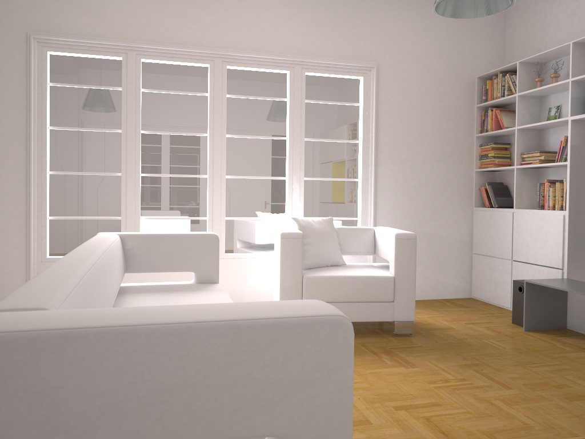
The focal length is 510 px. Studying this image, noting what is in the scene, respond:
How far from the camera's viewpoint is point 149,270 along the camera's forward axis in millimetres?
3354

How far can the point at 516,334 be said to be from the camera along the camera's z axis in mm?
4186

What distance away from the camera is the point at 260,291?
5.07 m

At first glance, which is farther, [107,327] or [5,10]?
[5,10]

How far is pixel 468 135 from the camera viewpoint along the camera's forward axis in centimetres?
565

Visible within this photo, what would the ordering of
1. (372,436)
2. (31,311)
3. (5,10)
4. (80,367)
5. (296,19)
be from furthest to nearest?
(296,19) → (5,10) → (372,436) → (31,311) → (80,367)

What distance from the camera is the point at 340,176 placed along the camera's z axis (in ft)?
17.4

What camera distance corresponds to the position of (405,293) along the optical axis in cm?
403

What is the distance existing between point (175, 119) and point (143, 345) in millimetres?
4105

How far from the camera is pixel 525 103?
16.5ft

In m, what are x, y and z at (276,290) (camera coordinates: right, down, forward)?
(-0.13, 0.68, 4.24)

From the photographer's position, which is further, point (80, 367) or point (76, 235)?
point (76, 235)

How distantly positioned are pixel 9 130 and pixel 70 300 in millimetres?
3757

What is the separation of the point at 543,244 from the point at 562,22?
2.19 meters

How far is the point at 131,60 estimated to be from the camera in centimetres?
469

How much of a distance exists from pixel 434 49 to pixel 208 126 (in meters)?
2.61

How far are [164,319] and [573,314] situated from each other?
4.40 m

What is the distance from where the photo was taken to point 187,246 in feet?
11.2

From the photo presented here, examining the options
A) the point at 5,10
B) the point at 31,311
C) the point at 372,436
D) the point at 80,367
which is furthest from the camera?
the point at 5,10

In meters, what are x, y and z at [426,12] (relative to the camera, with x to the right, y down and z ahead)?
(1.45, -2.12, 5.48)

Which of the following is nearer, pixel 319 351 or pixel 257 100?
pixel 319 351

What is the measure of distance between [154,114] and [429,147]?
2903 millimetres

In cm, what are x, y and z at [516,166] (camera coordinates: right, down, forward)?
(222, -42, 502)
